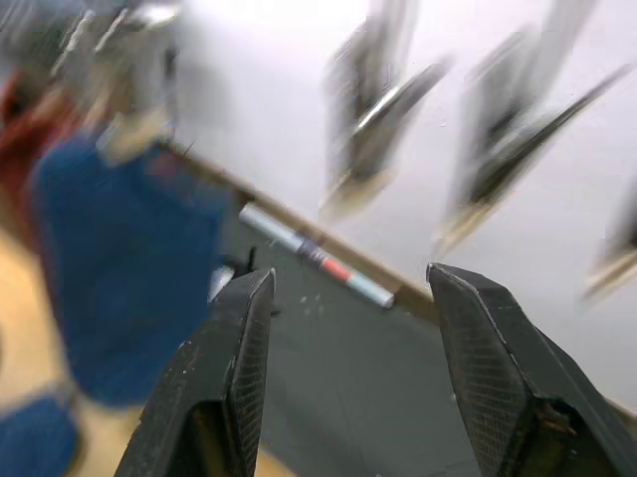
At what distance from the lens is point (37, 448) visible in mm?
250

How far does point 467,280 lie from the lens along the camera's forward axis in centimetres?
8.3

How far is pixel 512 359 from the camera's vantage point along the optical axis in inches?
2.49

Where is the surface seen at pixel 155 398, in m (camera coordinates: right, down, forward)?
(-0.026, 0.027, 0.062)

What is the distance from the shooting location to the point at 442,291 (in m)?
0.094

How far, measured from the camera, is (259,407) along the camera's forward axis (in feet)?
0.259

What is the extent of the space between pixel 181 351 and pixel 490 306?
0.186 feet

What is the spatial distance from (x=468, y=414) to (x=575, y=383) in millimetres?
24

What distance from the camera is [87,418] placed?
271 millimetres

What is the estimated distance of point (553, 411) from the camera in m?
0.058

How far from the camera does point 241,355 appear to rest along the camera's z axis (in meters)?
0.066

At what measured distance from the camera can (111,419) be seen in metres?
0.272

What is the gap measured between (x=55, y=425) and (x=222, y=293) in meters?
0.266

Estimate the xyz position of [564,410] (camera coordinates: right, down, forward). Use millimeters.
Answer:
(37, 26, 57)

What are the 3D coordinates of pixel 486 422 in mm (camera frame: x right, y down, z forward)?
(30, 34, 70)

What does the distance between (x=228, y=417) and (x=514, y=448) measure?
0.046m
